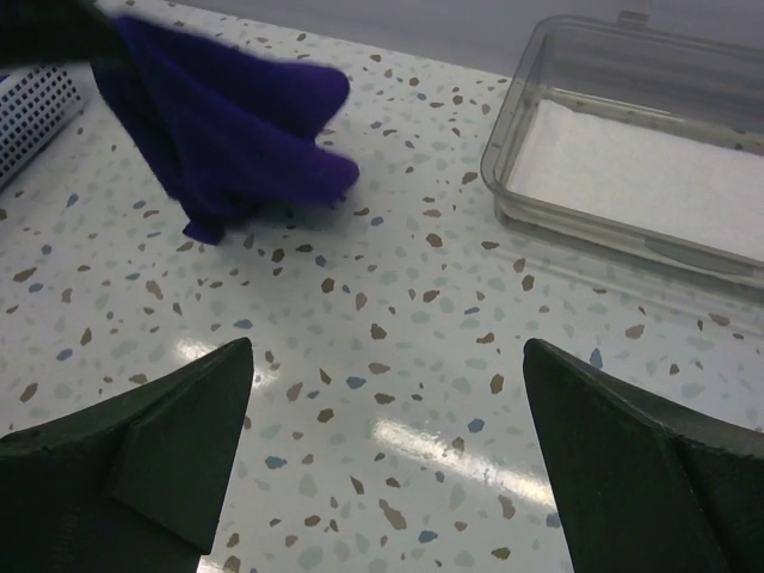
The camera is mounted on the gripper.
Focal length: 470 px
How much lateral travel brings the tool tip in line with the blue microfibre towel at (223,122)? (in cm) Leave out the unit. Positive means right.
-11.3

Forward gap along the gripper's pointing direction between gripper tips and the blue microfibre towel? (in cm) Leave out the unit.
21.0

